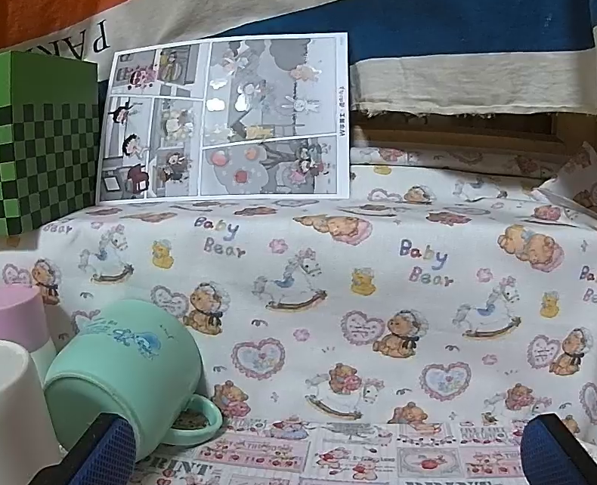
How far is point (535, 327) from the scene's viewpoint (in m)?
0.287

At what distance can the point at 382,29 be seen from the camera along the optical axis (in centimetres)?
36.0

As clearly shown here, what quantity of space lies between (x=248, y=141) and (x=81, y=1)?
0.783 ft

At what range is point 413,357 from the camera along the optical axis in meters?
0.305

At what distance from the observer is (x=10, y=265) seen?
12.39 inches

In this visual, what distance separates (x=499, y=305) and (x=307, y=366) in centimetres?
13.8

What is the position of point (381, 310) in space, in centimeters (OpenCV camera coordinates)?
(5.4, 4.4, 29.7)

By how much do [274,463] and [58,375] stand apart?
14.5 cm

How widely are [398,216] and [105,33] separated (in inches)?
13.74

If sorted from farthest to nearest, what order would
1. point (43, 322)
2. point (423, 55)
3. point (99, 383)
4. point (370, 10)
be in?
point (370, 10) > point (423, 55) > point (43, 322) > point (99, 383)

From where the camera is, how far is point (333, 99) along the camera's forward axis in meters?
0.397

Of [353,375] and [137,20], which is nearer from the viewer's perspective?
[353,375]

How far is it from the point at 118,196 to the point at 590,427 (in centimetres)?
43.8

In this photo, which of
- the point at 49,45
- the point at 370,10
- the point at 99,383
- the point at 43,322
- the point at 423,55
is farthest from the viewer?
the point at 49,45

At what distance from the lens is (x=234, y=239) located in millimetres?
296

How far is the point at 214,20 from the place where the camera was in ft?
1.334

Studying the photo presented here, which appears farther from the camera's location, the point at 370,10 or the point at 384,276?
the point at 370,10

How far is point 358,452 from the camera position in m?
0.284

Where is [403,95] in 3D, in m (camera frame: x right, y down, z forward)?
(0.082, -0.118, 0.352)

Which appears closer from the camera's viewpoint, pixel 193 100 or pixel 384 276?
pixel 384 276

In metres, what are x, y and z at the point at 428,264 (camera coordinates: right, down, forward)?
(0.082, 0.013, 0.284)

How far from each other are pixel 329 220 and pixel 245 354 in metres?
0.109

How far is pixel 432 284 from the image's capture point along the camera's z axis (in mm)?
287
